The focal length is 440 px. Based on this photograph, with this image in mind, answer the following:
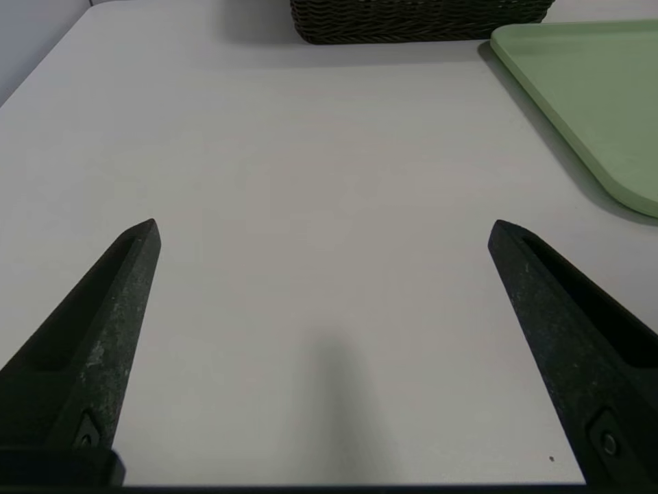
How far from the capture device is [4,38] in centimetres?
35.9

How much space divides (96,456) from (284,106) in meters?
0.323

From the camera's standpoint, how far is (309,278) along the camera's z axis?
23.0cm

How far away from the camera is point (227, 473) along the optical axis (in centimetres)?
16.5

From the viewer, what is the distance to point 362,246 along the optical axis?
0.809 ft

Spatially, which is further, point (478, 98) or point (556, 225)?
point (478, 98)

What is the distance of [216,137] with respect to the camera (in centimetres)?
31.6

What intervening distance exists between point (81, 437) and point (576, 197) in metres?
0.289

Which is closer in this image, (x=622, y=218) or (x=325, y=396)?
(x=325, y=396)

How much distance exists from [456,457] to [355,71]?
0.319 m

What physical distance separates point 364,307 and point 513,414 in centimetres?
7.6

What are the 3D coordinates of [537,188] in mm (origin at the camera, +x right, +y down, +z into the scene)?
(128, -36, 286)

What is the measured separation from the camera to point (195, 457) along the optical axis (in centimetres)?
16.8

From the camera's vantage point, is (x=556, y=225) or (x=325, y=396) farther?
(x=556, y=225)

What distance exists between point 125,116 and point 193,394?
9.65 inches

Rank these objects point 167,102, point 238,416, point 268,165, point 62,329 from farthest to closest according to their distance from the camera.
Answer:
point 167,102
point 268,165
point 238,416
point 62,329

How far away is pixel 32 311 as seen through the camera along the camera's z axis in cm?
20.9

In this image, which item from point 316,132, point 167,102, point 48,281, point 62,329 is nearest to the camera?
point 62,329

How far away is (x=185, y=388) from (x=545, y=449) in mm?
146

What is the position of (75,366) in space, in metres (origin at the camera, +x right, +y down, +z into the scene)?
(-0.042, 0.020, 0.069)

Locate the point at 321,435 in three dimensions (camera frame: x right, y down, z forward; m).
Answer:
(-0.004, 0.075, 0.176)

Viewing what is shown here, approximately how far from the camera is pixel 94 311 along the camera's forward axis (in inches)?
3.19

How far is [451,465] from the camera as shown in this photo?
6.75 inches
